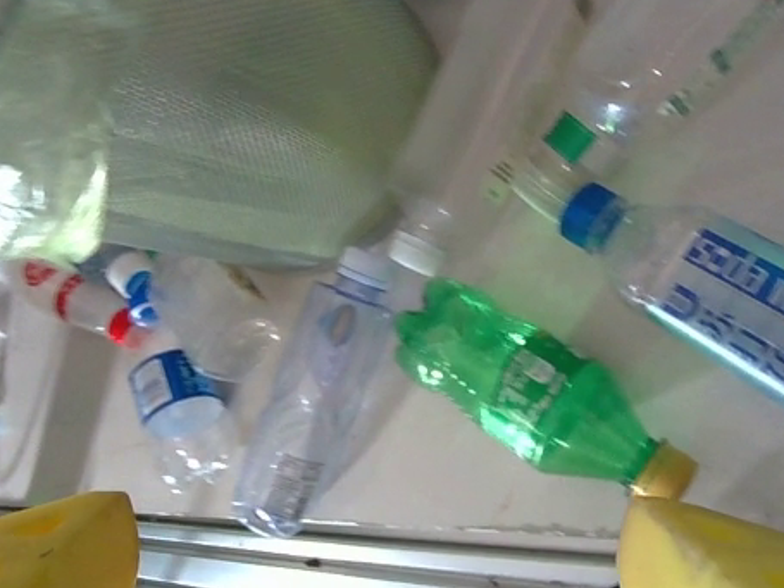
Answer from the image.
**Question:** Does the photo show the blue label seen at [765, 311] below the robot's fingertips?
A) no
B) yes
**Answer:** A) no

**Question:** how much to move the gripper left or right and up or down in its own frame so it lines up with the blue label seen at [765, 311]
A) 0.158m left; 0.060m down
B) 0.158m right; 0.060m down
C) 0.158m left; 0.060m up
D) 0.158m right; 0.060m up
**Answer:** B) 0.158m right; 0.060m down

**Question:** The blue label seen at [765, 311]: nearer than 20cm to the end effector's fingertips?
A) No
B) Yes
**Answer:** A) No

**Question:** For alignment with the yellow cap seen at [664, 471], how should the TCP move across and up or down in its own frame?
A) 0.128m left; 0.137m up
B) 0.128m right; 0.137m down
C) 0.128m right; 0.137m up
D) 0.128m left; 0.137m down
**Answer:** B) 0.128m right; 0.137m down

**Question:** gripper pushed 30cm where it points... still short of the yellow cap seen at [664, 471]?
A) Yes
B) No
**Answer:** B) No

